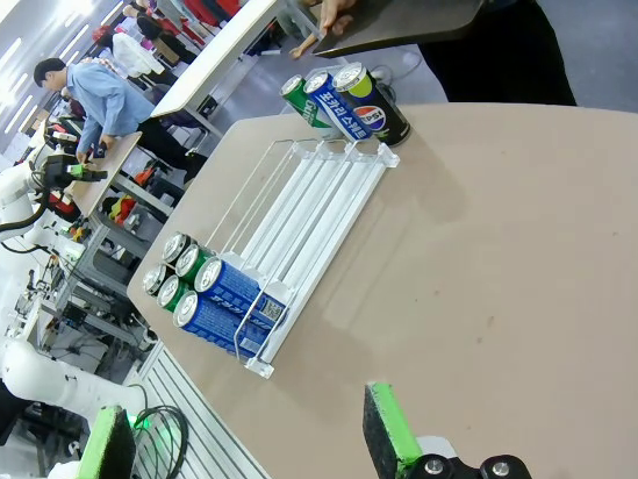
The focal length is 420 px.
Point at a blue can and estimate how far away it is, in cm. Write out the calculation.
Pixel: (222, 284)
Edge pixels: (199, 269), (280, 318)
Size in pixels = √((280 - 199)² + (318 - 269)²) = 95 px
True size ≈ 13.1 cm
Distance = focal length × true size / size in pixels = 420 × 13.1 / 95 = 57.9 cm
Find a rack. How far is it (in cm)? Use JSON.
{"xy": [305, 194], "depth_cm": 72.7}
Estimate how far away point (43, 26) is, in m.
3.99
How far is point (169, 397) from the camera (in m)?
1.01
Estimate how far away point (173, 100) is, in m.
2.08
